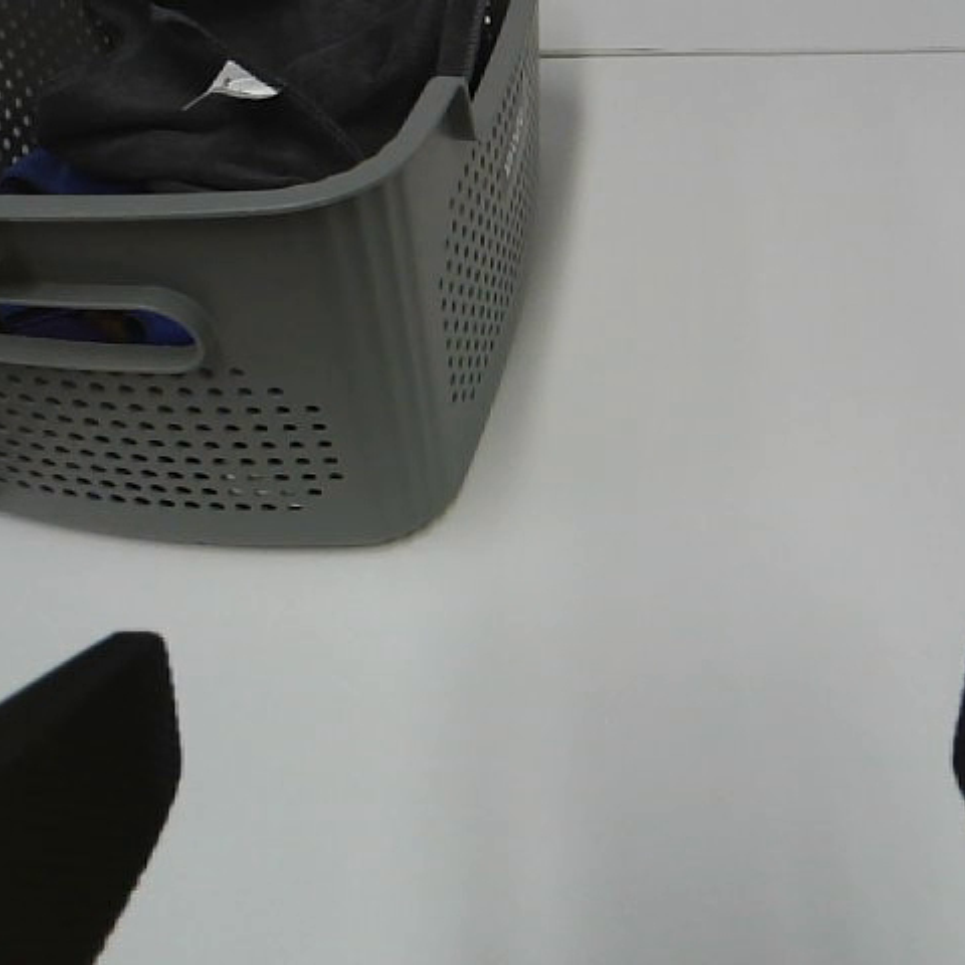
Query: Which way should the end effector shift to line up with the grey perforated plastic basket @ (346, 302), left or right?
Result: Left
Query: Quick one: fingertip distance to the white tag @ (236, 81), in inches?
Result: About 14.7 inches
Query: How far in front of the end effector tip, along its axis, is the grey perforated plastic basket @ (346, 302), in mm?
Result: About 205 millimetres
